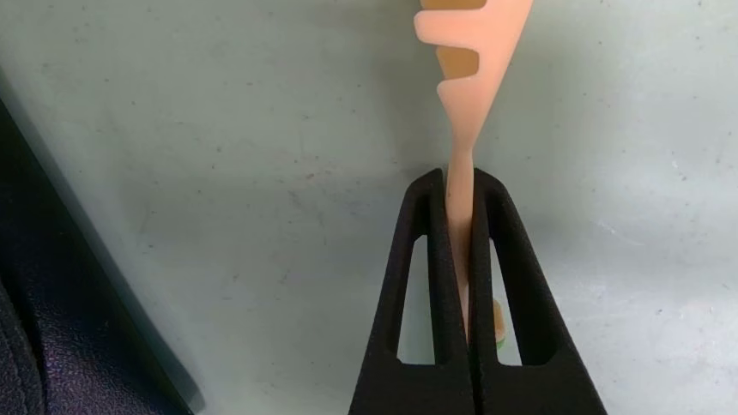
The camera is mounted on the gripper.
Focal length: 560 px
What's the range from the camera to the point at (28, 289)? approximately 125 mm
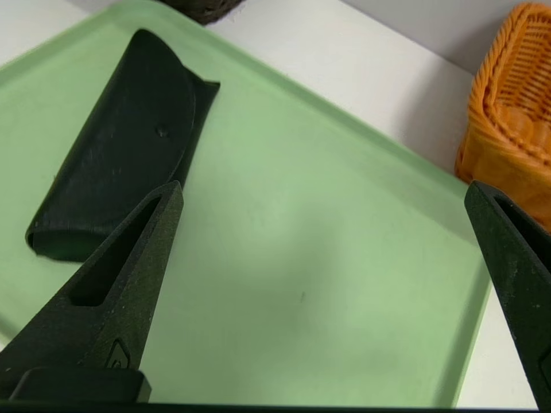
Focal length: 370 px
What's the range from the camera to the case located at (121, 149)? approximately 228 mm
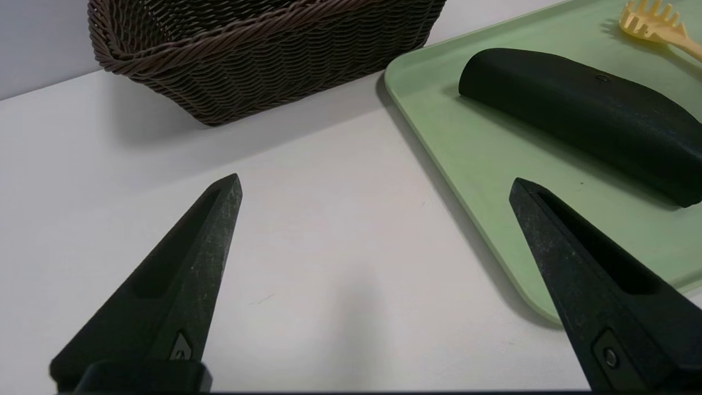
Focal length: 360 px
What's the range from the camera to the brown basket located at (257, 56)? approximately 273 mm
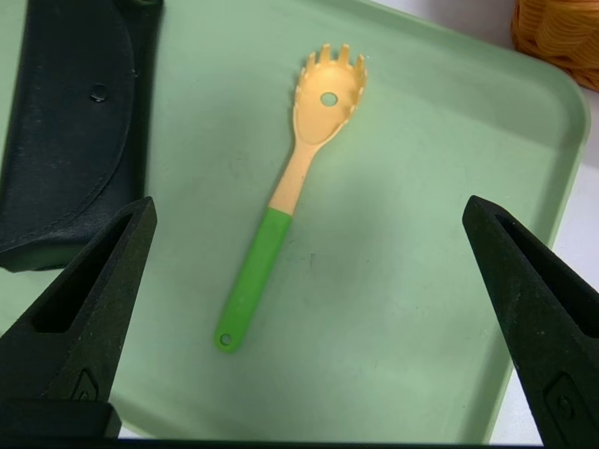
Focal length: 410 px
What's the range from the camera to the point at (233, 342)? approximately 201 mm
